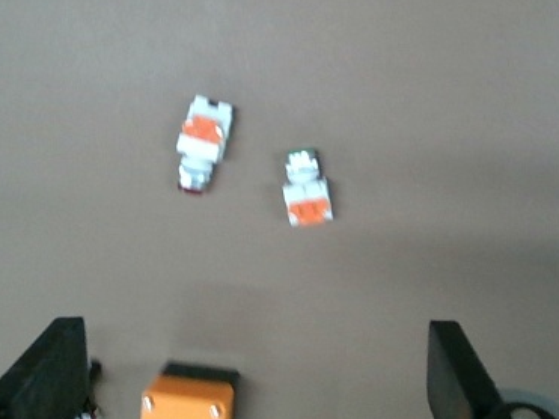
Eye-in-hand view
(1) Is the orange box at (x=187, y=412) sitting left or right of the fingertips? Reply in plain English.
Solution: Relative to the gripper, the orange box at (x=187, y=412) is on the left.
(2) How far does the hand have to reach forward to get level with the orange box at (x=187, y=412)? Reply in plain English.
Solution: The fingertips would draw even with the orange box at (x=187, y=412) after a forward move of 303 mm.
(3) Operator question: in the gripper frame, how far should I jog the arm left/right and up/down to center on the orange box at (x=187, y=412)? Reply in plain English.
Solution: The sideways and vertical offset from the gripper's axis to the orange box at (x=187, y=412) is 79 mm left and 197 mm down.
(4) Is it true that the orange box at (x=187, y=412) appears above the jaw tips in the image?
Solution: No.
